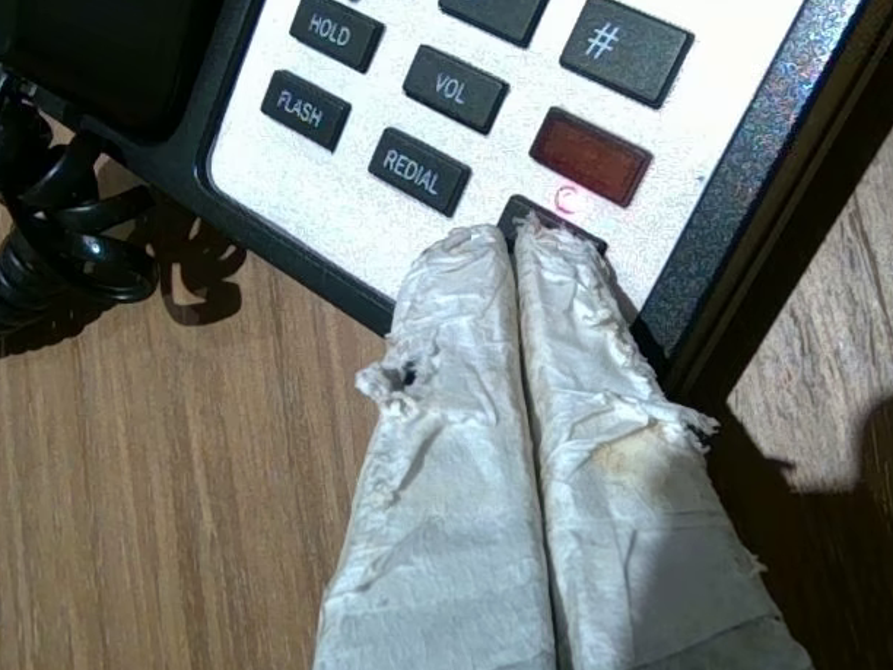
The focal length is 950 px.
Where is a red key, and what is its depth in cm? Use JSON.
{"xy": [588, 153], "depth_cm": 11.8}
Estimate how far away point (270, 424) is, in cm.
17.6
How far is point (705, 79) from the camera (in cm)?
11.1
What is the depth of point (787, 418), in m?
0.140
